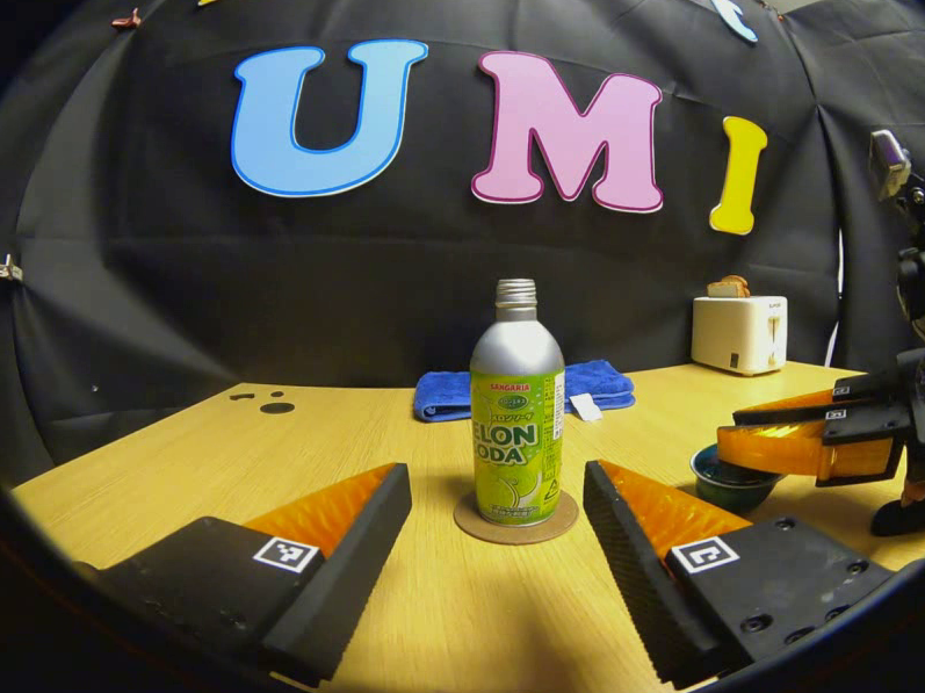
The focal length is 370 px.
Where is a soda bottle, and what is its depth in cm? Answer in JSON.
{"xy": [515, 418], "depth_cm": 21.9}
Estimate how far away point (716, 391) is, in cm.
52.6
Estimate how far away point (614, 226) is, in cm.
62.2
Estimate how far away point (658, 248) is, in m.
0.642
